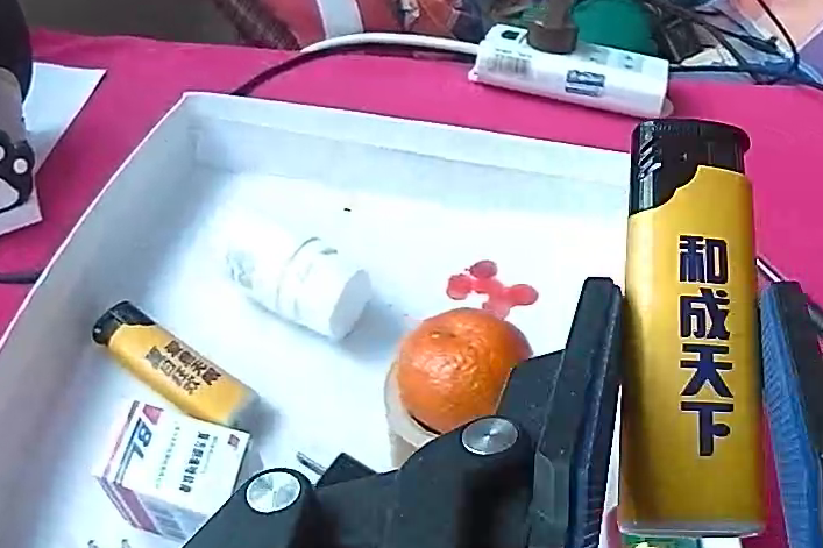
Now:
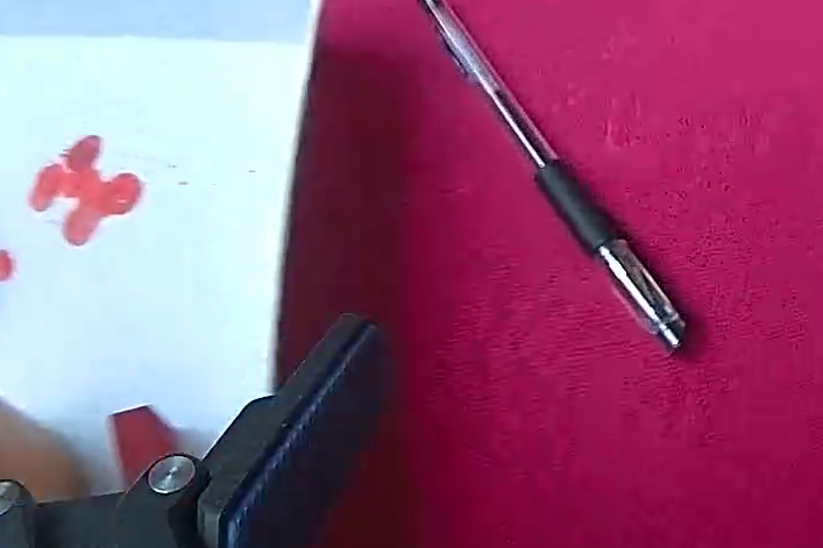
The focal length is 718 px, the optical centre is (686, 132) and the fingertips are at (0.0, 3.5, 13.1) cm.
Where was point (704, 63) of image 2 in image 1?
out of view
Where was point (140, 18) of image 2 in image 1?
[506, 193]
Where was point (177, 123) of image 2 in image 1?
[549, 259]
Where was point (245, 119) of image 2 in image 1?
[595, 260]
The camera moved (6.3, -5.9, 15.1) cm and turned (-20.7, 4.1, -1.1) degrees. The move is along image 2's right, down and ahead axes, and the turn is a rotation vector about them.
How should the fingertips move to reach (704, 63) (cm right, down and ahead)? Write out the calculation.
In image 1: out of view, so can't triangulate
Depth ≈ 25.4 cm
Right of the camera = (x − centre x) × depth ÷ focal length = (704 − 686) × 25.4 ÷ 718 = 0.6 cm
Down from the camera = (y − centre y) × depth ÷ focal length = (63 − 132) × 25.4 ÷ 718 = -2.4 cm
From the fingertips = (right, down, depth) − fingertips = (0.6, -2.4, 25.4) − (0.0, 3.5, 13.1) = (0.6, -5.9, 12.3) cm
Is that point where the fingertips would close? no
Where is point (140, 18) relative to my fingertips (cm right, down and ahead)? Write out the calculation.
In image 1: (506, 193)
Lens distortion: too large to triangulate
Depth ≈ 18.2 cm
Right of the camera ≈ -17.8 cm
Down from the camera ≈ -3.7 cm
From the fingertips = (right, down, depth) − fingertips = (-17.8, -3.7, 18.2) − (0.0, 3.5, 13.1) = (-17.8, -7.2, 5.1) cm
Is that point where the fingertips would close? no
